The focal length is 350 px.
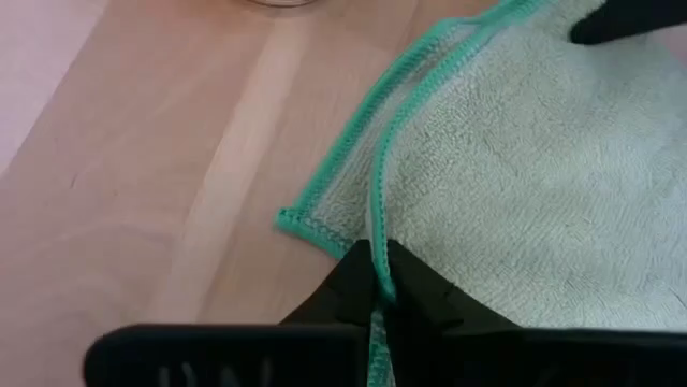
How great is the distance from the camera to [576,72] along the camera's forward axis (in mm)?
137

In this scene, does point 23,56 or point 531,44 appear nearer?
point 23,56

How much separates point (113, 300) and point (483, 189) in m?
0.117

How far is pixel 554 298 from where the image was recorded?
0.116m

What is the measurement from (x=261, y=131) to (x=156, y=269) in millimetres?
51

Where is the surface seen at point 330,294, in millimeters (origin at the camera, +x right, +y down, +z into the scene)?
(-3, 19, 70)

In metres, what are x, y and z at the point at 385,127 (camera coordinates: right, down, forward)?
(0.014, -0.024, 0.119)

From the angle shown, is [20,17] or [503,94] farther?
[503,94]

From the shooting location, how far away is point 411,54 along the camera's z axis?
125 mm

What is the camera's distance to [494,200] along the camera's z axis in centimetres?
11.9

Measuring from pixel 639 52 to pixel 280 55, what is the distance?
14.8cm

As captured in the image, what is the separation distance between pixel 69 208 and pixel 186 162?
0.106 feet

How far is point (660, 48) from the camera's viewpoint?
0.481ft

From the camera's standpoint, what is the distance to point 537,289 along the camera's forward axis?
0.115 m

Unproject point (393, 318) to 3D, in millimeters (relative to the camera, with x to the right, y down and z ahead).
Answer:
(12, 31, 88)

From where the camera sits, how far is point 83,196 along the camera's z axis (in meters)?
0.095

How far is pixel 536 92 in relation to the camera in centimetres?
13.2

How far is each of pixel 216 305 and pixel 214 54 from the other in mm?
78

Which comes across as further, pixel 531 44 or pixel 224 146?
pixel 531 44

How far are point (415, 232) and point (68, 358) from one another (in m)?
0.101

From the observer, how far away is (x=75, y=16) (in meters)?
0.103
